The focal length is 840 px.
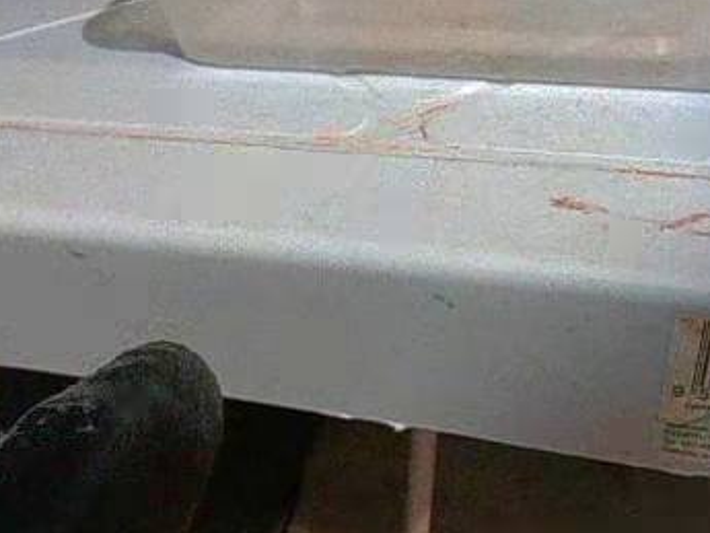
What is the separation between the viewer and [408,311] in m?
0.146

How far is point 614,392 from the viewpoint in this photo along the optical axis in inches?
5.58

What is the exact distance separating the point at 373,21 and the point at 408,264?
0.078 metres

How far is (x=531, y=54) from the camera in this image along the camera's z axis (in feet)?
0.618

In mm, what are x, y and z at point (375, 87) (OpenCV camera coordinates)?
(5, -41, 197)

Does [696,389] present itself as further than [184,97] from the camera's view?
No

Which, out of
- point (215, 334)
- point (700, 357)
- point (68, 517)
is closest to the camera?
point (68, 517)

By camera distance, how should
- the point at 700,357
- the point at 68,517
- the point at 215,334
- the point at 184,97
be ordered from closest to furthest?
1. the point at 68,517
2. the point at 700,357
3. the point at 215,334
4. the point at 184,97

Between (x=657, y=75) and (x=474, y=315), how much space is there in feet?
0.255

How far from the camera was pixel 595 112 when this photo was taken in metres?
0.177

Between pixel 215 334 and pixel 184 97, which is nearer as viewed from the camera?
pixel 215 334

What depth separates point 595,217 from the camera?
0.145m

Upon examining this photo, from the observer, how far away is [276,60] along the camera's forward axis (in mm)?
209

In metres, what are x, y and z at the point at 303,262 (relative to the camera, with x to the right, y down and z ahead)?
(-0.009, -0.001, 0.148)

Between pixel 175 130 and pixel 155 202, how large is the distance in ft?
0.100

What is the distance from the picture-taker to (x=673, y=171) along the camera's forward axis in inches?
6.07

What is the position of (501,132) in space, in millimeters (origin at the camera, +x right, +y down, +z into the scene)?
(30, -27, 175)

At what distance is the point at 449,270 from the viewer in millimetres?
139

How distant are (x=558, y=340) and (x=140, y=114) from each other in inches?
4.38

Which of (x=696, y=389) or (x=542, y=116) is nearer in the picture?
(x=696, y=389)

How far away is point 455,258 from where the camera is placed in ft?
0.458

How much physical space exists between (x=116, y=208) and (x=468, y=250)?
6.9 cm
